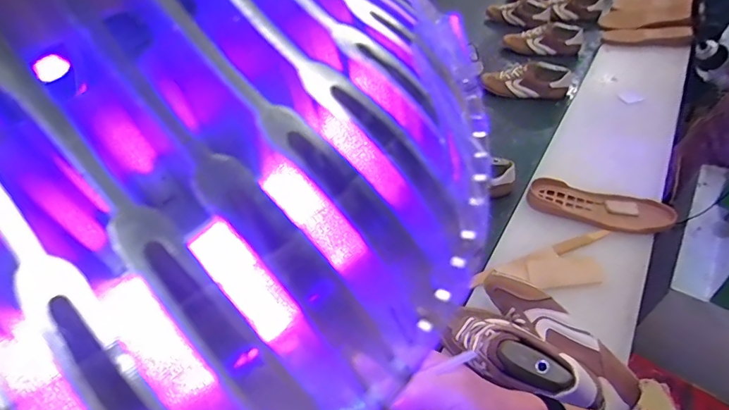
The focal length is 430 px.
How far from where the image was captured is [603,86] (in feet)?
3.91

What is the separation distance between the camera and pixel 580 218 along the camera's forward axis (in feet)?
2.77

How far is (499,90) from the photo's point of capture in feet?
4.37

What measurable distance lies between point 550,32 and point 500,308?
116.8cm

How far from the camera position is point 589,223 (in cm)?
83.6

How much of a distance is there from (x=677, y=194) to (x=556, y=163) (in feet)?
1.15

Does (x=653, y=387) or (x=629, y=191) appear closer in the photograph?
(x=653, y=387)

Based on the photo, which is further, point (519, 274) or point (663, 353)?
point (663, 353)

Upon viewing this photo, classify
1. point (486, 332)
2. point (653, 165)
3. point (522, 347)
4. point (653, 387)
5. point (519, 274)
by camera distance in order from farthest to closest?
point (653, 165) → point (653, 387) → point (519, 274) → point (486, 332) → point (522, 347)

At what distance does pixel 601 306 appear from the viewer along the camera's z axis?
0.74 meters

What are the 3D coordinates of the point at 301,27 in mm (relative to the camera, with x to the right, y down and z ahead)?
(-10, -29, 70)

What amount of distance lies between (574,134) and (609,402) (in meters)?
0.98

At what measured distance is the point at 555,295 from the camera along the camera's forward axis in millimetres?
745

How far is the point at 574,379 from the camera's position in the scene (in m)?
0.48

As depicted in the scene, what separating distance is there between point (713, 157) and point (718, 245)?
40.0cm

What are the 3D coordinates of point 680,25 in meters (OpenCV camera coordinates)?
(0.942, -0.538, 1.276)

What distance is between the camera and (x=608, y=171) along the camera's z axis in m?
1.36

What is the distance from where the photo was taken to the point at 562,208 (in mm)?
859

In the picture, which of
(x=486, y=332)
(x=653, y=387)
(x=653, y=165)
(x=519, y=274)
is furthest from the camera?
(x=653, y=165)

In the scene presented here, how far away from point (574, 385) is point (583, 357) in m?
0.12

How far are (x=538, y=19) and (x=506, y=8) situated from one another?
23.8 cm

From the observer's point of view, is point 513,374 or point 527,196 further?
point 527,196

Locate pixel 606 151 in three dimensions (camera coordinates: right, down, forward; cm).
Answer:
(74.1, -16.5, 130.8)
